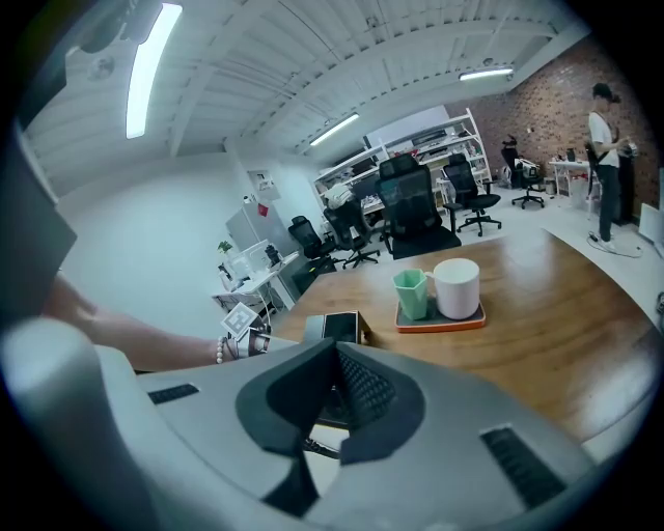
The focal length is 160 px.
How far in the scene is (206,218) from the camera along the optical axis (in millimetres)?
1632

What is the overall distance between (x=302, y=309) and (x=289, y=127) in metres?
3.39

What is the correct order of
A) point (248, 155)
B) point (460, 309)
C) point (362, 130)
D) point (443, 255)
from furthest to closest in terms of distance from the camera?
point (362, 130)
point (248, 155)
point (443, 255)
point (460, 309)

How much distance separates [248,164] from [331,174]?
200.1 cm

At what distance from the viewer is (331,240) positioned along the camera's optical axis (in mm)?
2267

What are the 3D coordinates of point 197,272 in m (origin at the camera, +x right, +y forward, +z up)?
(-1.579, 1.463, -0.101)

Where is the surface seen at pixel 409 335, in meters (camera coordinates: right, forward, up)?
(0.147, 0.275, -0.142)

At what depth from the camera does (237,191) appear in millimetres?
2037

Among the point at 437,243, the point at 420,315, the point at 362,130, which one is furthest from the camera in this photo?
the point at 362,130

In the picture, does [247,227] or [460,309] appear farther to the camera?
[247,227]

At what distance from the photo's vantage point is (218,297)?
5.265ft

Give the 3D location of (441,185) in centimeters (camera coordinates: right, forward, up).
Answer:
(188.5, 227.8, 138.7)

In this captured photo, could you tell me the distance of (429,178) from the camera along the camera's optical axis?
1074 millimetres

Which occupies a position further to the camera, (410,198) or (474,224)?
(474,224)

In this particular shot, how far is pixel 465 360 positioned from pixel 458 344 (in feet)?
0.11

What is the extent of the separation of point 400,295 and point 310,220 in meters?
3.13

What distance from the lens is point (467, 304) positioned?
215mm

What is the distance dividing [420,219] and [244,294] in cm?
150.6

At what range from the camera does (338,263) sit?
2616 millimetres

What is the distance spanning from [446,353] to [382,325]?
0.15 metres

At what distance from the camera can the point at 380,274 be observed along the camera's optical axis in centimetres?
53.3

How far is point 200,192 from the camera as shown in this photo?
1.57 meters
